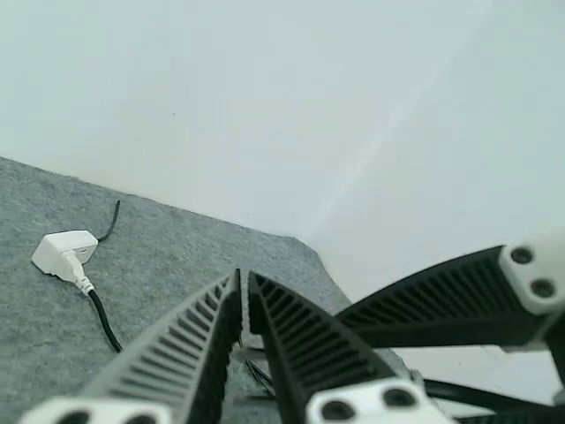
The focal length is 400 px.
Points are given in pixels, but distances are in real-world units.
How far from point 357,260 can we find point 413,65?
12.40 inches

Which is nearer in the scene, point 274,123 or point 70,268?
point 70,268

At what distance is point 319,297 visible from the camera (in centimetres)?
63.1

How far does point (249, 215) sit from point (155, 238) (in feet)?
0.632

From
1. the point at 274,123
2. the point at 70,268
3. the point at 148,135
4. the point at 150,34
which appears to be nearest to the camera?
the point at 70,268

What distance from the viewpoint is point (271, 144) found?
21.98 inches

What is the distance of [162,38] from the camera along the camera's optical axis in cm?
41.0

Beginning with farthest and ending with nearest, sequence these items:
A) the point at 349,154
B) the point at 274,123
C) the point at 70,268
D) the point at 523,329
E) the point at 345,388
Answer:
the point at 349,154, the point at 274,123, the point at 70,268, the point at 523,329, the point at 345,388

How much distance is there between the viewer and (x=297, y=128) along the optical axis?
560 millimetres

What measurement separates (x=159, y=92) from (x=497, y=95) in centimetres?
44.2

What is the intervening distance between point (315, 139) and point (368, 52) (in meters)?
0.135

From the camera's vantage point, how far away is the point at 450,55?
58.5 cm

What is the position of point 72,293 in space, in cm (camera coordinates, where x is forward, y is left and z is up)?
(32.7, 17.0, -6.5)

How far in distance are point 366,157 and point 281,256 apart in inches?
8.59

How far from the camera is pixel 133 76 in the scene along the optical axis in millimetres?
422

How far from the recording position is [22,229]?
34.6 cm

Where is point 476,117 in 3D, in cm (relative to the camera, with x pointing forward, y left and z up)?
(56.1, -27.4, 13.6)

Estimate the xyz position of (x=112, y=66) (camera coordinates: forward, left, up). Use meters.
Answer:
(0.407, 0.171, 0.150)

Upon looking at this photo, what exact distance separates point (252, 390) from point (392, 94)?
1.486ft

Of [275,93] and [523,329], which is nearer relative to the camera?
[523,329]

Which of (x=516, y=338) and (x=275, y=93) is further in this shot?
(x=275, y=93)

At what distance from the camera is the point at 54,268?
32.2 centimetres

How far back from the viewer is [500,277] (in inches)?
4.56
